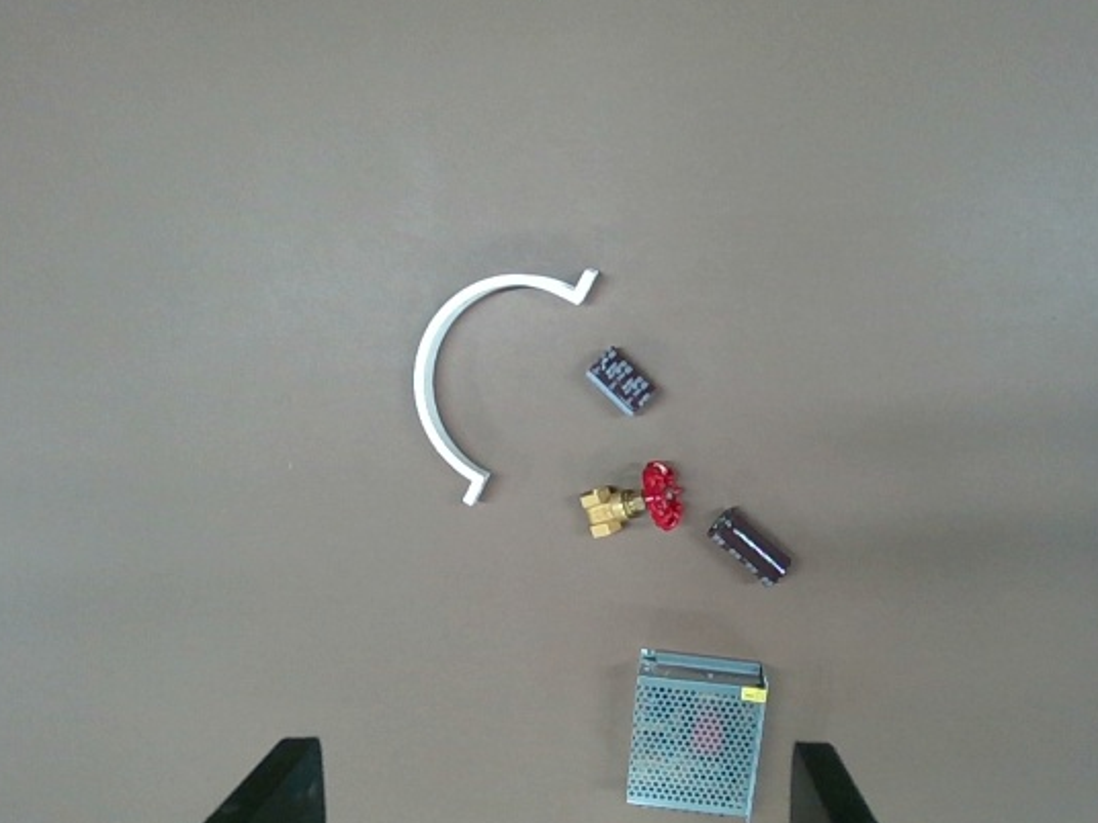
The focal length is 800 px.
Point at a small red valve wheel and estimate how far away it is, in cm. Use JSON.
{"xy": [662, 492], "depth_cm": 57.5}
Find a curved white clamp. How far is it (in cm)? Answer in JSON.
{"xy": [425, 365], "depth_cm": 59.6}
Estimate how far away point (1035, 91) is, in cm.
54.5
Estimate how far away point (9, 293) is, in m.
0.636
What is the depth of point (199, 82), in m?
0.594
